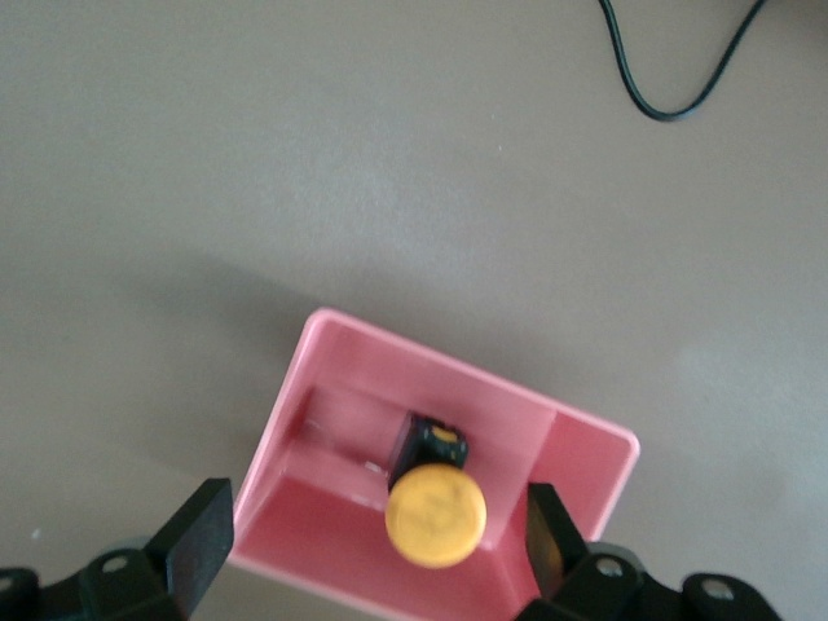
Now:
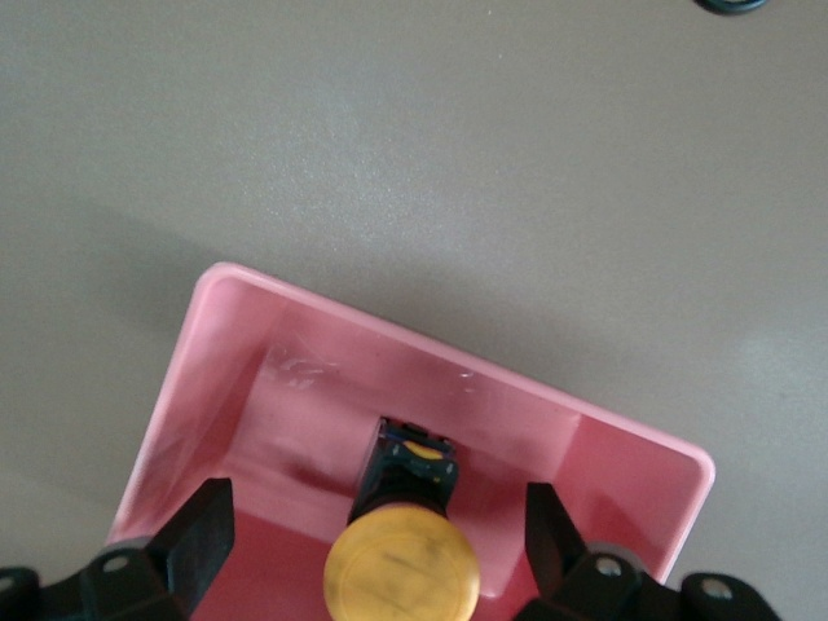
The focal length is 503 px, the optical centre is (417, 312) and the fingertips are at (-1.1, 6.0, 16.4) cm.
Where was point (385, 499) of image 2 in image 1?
[423, 464]
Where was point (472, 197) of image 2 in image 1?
[478, 249]
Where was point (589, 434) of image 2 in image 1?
[561, 425]
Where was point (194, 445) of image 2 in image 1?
[282, 434]
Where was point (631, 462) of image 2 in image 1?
[589, 444]
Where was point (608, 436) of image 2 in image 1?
[574, 426]
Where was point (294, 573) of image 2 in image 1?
[343, 525]
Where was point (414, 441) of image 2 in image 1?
[439, 428]
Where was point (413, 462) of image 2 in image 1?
[437, 444]
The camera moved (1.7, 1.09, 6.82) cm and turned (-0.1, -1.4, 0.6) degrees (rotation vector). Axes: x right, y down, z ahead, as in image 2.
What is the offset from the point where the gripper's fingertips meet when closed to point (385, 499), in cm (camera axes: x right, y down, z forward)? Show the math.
Match in image 1: (423, 464)
Lens distortion: small
Corrected for the turn = (423, 464) rotated by (0.1, 1.4, -0.6) degrees = (437, 463)
Parallax in x = 437 - 385 = 52 px
Pixels from centre = 437 - 417 = 20 px
Depth = (focal length * move right - pixels from centre * move ahead) / parallax = (503 * 1.7 - 20 * 6.82) / 52 = (855.1 - 136.4) / 52 = 718.7 / 52 = 13.8 cm
Right of the camera = (x - centre x) * depth / focal length = (385 - 417) * 13.8 / 503 = -0.9 cm
Down from the camera = (y - centre y) * depth / focal length = (499 - 312) * 13.8 / 503 = 5.1 cm
From the fingertips = (right, down, depth) - fingertips = (-0.9, 5.1, 13.8) - (-1.1, 6.0, 16.4) = (0.2, -0.9, -2.6) cm
Between the fingers? maybe
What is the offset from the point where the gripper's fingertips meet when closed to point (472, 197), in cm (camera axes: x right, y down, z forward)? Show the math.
Match in image 1: (478, 249)
Lens distortion: small
Corrected for the turn = (478, 249) rotated by (0.1, 1.4, -0.6) degrees = (490, 247)
Parallax in y = 247 - 197 = 50 px
Pixels from centre = 247 - 312 = -65 px
Depth = (focal length * move down - pixels from centre * move ahead) / parallax = (503 * 1.09 - (-65) * 6.82) / 50 = (548.27 - (-443.3)) / 50 = 991.57 / 50 = 19.8 cm
Right of the camera = (x - centre x) * depth / focal length = (472 - 417) * 19.8 / 503 = 2.2 cm
Down from the camera = (y - centre y) * depth / focal length = (197 - 312) * 19.8 / 503 = -4.5 cm
From the fingertips = (right, down, depth) - fingertips = (2.2, -4.5, 19.8) - (-1.1, 6.0, 16.4) = (3.3, -10.5, 3.4) cm
Between the fingers? no
